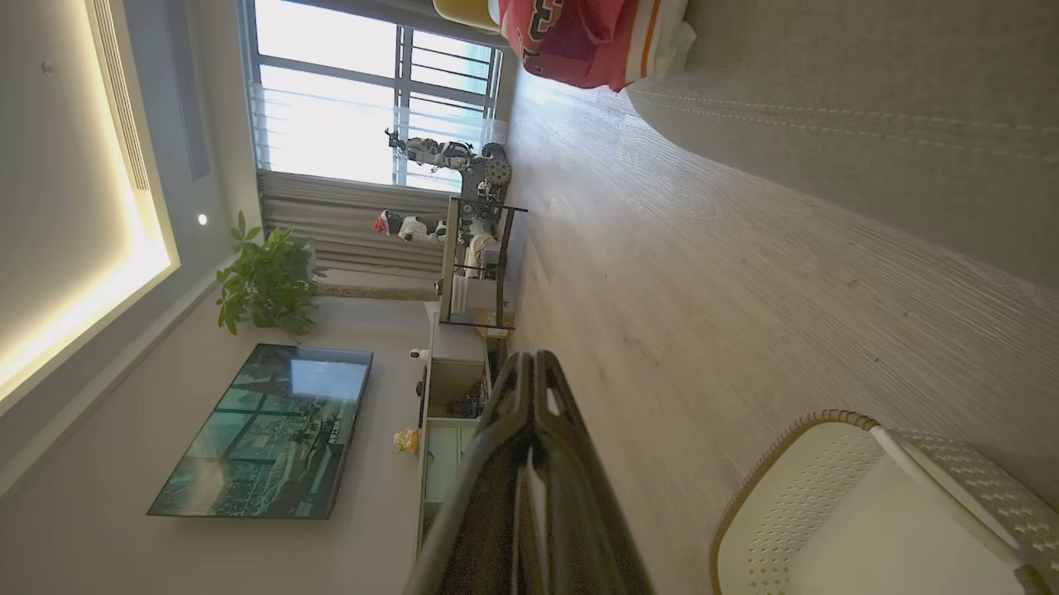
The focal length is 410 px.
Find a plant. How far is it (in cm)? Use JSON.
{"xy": [266, 282], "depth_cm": 342.2}
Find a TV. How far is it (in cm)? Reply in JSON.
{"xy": [262, 461], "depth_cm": 231.0}
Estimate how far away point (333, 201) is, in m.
3.767
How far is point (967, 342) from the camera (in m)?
0.379
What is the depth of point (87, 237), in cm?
256.5
